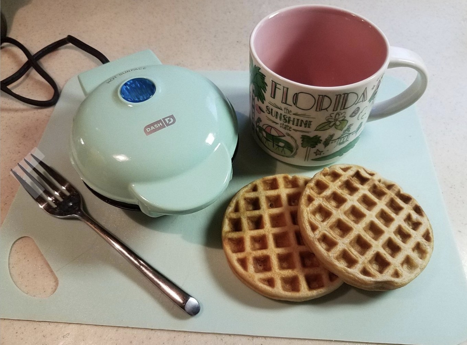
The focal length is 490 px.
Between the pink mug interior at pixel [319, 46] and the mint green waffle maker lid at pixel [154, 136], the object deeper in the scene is the pink mug interior.
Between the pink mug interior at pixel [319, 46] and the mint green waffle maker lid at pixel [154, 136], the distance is 15.5cm.
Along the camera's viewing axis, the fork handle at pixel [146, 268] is 33.7cm out.
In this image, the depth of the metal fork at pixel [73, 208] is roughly 36.5cm.
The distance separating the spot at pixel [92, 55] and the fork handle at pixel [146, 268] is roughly 25.1cm.
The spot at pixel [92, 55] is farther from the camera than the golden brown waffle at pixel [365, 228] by 15.1cm.
